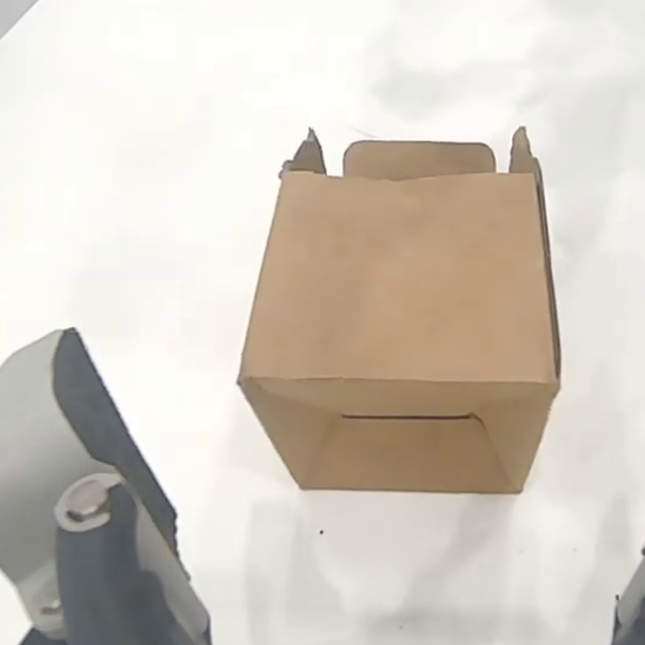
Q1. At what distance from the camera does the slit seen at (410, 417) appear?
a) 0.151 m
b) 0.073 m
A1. a

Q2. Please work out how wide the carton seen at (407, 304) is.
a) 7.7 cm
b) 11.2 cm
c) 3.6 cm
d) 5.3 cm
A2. a

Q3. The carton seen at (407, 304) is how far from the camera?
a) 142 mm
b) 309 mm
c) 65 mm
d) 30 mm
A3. a

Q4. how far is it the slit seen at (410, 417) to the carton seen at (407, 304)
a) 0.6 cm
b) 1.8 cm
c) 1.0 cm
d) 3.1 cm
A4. d

